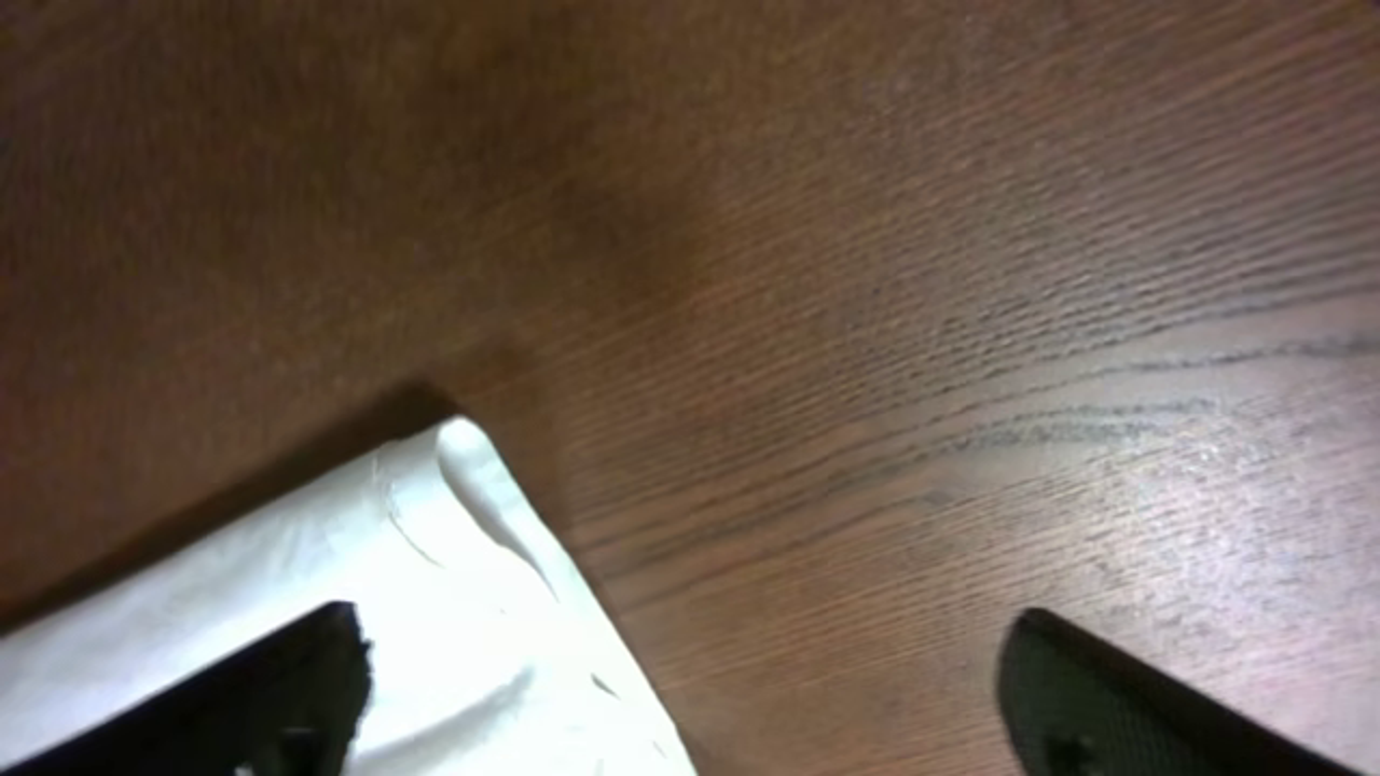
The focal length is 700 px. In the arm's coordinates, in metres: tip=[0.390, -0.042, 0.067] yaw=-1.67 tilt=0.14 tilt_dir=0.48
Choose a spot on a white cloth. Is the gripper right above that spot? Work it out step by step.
White cloth: pixel (514, 693)
Going straight down, the gripper lands at: (710, 436)
Gap right in the picture ~ -0.053 m
Gap up in the picture ~ -0.079 m
Picture right, in the arm's axes = (cos(yaw), sin(yaw)) = (cos(-1.67), sin(-1.67)) = (-0.099, -0.995)
Picture up, in the arm's axes = (-sin(yaw), cos(yaw)) = (0.995, -0.099)
Move = gap right * picture right + gap up * picture up = -0.053 * (-0.099, -0.995) + (-0.079) * (0.995, -0.099) = (-0.073, 0.061) m
Target = tip + move = (0.390, -0.042) + (-0.073, 0.061) = (0.317, 0.019) m
Distance to move = sqrt((-0.073)**2 + 0.061**2) = 0.095 m
Lined up (within 0.02 m)? 0.095 >= 0.02, so no
